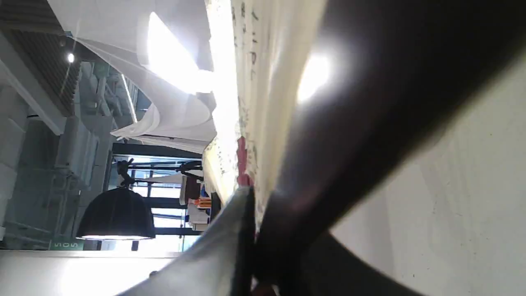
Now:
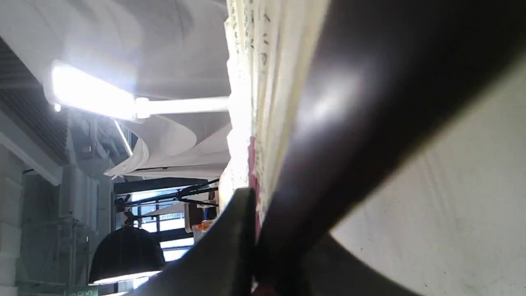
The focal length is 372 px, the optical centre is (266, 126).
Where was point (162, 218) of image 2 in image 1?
[155, 185]
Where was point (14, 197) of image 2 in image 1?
[14, 139]
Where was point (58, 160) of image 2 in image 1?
[64, 110]
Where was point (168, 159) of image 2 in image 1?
[177, 130]
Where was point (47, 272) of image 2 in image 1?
[35, 218]
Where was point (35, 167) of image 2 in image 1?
[39, 114]
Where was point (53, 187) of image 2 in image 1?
[54, 136]
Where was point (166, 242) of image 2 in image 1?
[158, 209]
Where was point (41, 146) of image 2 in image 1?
[49, 93]
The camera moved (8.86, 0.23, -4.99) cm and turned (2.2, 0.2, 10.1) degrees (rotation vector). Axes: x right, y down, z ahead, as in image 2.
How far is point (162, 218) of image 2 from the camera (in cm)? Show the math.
Match in image 1: (155, 185)
Lens distortion: small
With the camera's turn undone = (155, 185) rotated by (-2.2, -0.2, -10.1) degrees = (166, 219)
Parallax in x = 166 − 162 = 4 px, too small to triangulate
Depth ≈ 471.1 cm
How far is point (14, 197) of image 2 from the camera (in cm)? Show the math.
Match in image 1: (14, 139)
Lens distortion: small
With the camera's turn undone = (14, 139) rotated by (-2.2, -0.2, -10.1) degrees = (18, 198)
Parallax in x = 18 − 14 = 4 px, too small to triangulate
Depth ≈ 427.8 cm
